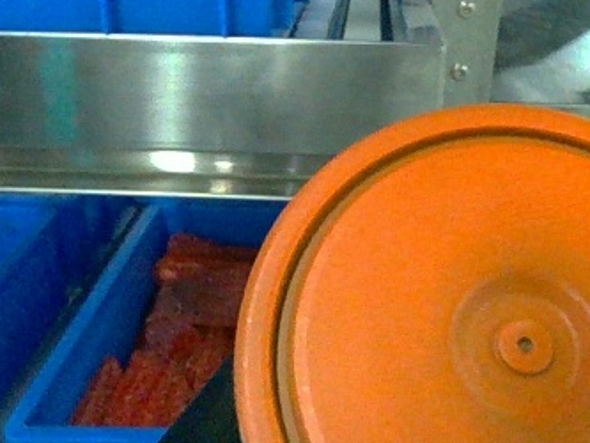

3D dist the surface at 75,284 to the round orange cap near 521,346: 1158 mm
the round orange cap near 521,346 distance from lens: 64 mm
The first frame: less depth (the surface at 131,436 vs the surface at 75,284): the surface at 131,436
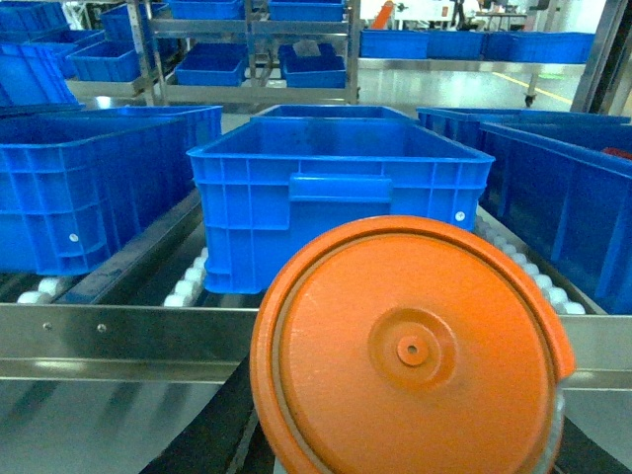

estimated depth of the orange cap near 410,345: 63 mm
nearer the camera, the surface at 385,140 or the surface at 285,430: the surface at 285,430
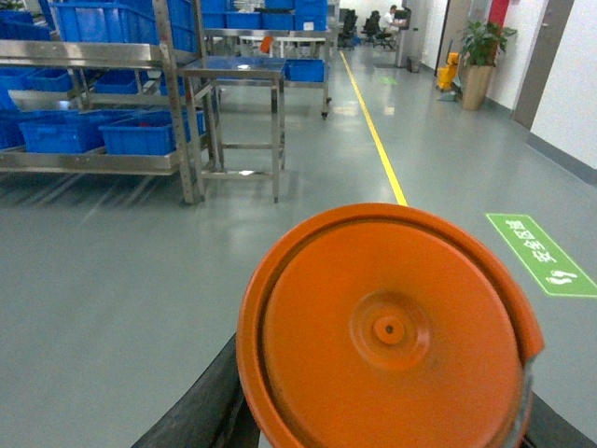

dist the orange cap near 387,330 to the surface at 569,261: 2254 mm
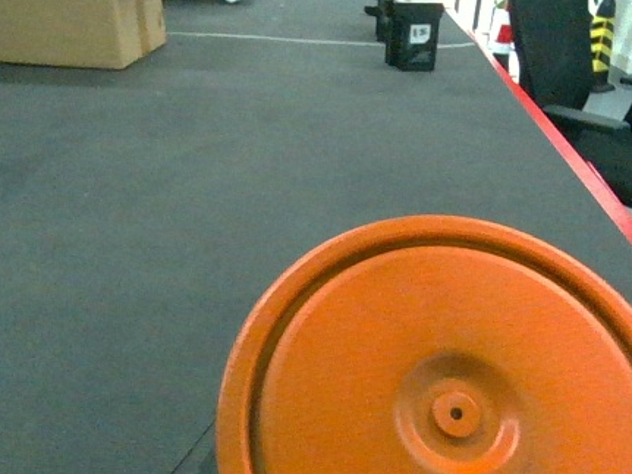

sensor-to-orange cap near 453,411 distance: 64 mm
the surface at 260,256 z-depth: 595 mm
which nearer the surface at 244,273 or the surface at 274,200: the surface at 244,273
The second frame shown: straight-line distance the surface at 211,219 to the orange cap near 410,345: 388 mm
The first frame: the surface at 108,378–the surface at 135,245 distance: 209 mm
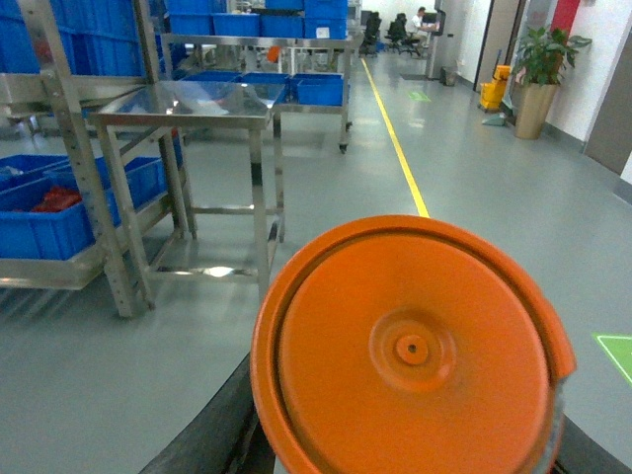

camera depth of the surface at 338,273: 67 mm
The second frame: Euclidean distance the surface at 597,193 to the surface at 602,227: 40 mm
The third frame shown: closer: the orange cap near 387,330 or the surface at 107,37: the orange cap near 387,330
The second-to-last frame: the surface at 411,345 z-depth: 64 mm
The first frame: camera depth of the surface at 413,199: 65 mm
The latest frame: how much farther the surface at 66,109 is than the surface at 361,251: 1036 mm
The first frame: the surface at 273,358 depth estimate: 67 mm
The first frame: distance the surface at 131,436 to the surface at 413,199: 662 mm
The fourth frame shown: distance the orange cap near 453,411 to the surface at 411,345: 9 mm
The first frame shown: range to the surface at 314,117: 399 mm
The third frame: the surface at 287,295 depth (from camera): 67 mm
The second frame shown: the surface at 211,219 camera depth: 425 mm
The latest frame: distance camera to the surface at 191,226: 2039 mm
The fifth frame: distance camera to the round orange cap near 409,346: 67 mm
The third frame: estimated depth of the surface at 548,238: 2088 mm
